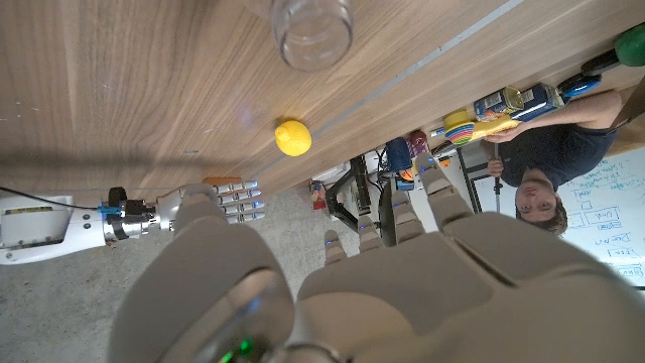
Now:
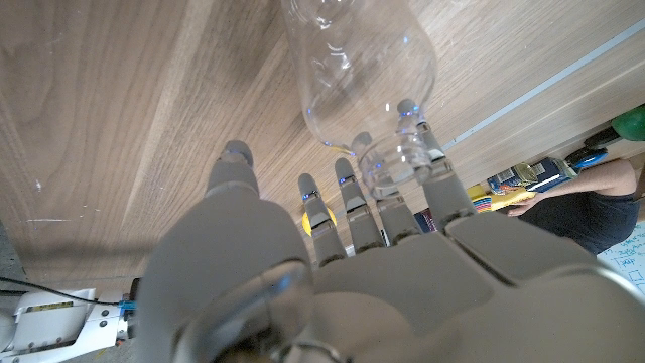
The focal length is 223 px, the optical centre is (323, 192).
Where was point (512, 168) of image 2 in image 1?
[501, 92]
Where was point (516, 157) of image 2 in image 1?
[508, 76]
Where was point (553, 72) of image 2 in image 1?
out of view
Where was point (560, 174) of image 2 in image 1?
[547, 103]
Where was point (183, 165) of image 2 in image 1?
[123, 57]
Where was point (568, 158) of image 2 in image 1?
[561, 85]
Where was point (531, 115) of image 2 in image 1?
[529, 21]
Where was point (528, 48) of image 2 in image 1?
out of view
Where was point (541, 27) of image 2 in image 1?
out of view
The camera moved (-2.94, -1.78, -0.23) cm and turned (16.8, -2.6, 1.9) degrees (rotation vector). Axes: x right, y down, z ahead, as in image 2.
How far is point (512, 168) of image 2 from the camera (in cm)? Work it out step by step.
Same point in image 1: (501, 92)
Lens distortion: small, but non-square pixels can throw off triangulation
Depth ≈ 60.4 cm
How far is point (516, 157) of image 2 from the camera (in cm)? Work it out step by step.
Same point in image 1: (508, 76)
Lens distortion: small, but non-square pixels can throw off triangulation
Depth ≈ 46.0 cm
